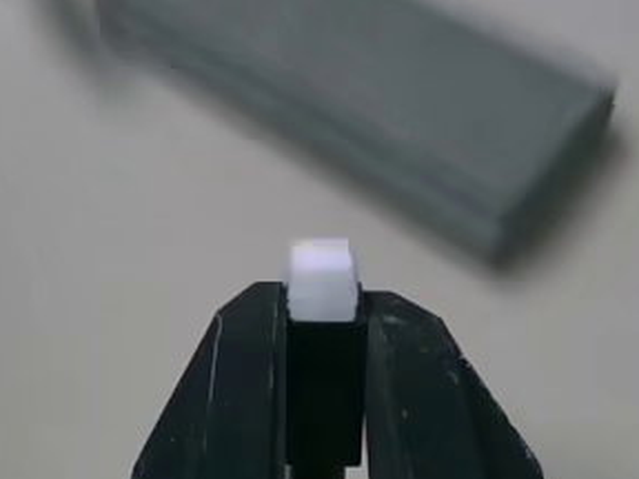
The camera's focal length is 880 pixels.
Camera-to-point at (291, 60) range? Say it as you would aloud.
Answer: Twenty-five centimetres.
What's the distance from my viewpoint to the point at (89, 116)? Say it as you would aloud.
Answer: Twenty-seven centimetres.
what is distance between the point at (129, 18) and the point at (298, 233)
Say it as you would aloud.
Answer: Nine centimetres.
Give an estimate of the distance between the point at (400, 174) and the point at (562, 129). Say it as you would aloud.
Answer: Five centimetres.
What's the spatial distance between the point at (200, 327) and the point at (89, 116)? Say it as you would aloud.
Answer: Eight centimetres.
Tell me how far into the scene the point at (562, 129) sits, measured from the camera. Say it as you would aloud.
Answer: Twenty-three centimetres.
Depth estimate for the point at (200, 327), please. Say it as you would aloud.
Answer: Twenty-four centimetres.
